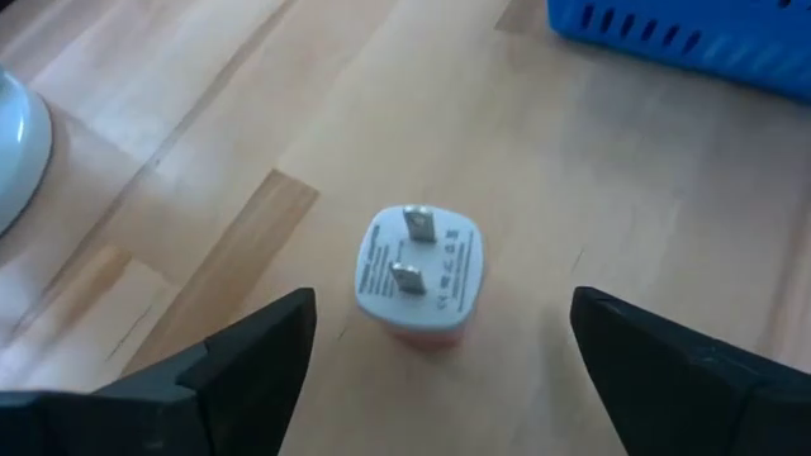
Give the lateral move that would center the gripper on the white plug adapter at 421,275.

Left: 0.7 cm

